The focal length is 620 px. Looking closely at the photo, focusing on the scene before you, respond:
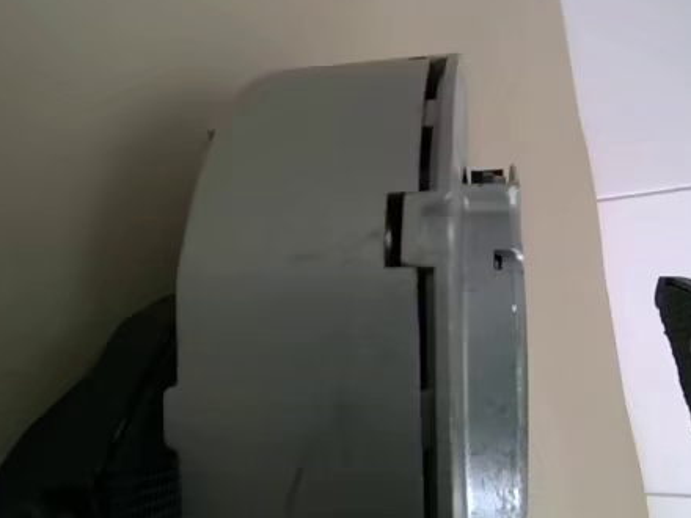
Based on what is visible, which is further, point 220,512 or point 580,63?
point 580,63

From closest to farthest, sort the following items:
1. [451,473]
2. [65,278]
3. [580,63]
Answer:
1. [451,473]
2. [65,278]
3. [580,63]

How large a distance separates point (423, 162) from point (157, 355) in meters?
0.04

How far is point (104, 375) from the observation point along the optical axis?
7.1 centimetres

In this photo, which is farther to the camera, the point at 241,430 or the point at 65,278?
the point at 65,278

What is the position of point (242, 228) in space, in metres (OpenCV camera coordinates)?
(-0.011, -0.003, 0.069)

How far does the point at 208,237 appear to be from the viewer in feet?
0.23

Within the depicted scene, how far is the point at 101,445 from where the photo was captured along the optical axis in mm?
62

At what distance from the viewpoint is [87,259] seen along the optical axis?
3.55 inches

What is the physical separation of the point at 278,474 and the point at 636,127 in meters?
0.59

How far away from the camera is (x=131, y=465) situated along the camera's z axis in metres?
0.07

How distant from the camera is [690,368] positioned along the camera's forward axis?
0.09 meters

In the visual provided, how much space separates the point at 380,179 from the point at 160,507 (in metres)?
0.04

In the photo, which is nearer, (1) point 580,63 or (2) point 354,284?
(2) point 354,284

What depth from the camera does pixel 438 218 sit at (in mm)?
66

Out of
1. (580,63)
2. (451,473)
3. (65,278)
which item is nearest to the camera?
(451,473)

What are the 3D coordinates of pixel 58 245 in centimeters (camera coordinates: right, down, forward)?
(-3.9, -0.2, 8.7)

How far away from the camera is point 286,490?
0.213 feet

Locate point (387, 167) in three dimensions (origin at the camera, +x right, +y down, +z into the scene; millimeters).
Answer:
(5, -11, 71)

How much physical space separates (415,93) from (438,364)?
0.04 meters

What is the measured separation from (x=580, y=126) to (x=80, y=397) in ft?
1.85

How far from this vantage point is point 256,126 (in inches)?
3.11
